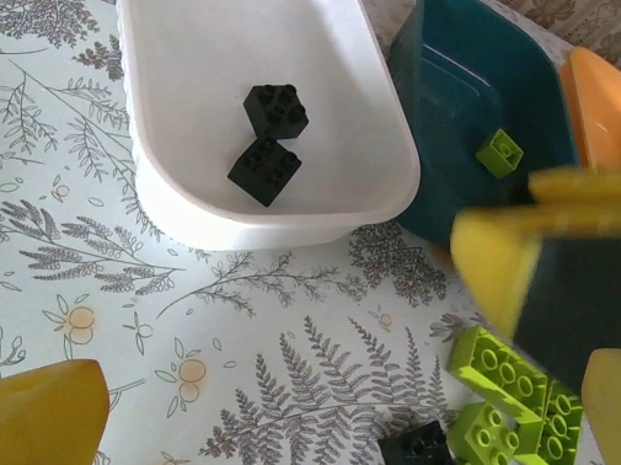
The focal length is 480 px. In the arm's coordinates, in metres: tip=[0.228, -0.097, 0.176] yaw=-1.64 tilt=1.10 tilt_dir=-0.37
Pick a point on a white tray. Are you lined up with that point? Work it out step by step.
White tray: pixel (236, 0)
Spot straight below the gripper: (161, 452)
Offset right in the image ≈ -0.004 m
Offset up in the image ≈ 0.309 m
Image right, in the arm's axes = (cos(yaw), sin(yaw)) = (cos(-1.64), sin(-1.64)) = (-0.069, -0.998)
Image up, in the arm's axes = (-sin(yaw), cos(yaw)) = (0.998, -0.069)
Move = offset right × image right + offset up × image up = -0.004 × (-0.069, -0.998) + 0.309 × (0.998, -0.069) = (0.309, -0.017) m
New position = tip + move = (0.228, -0.097) + (0.309, -0.017) = (0.537, -0.114) m
Distance to move = √(0.309² + (-0.017)²) = 0.309 m
Lined up (within 0.02 m)? 0.309 ≥ 0.02, so no
